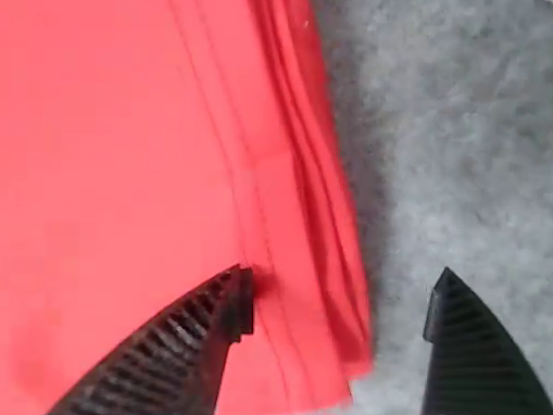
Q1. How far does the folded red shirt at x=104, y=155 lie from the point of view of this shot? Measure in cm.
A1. I'd estimate 14.4cm.

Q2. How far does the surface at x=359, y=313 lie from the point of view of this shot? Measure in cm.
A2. I'd estimate 14.4cm.

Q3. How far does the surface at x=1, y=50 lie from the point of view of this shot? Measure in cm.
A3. I'd estimate 13.8cm.

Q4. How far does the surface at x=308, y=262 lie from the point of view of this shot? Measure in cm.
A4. I'd estimate 13.6cm.

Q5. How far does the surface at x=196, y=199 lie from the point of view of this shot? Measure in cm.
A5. I'd estimate 14.4cm.

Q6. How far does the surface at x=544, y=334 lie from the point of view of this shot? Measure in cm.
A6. I'd estimate 14.4cm.

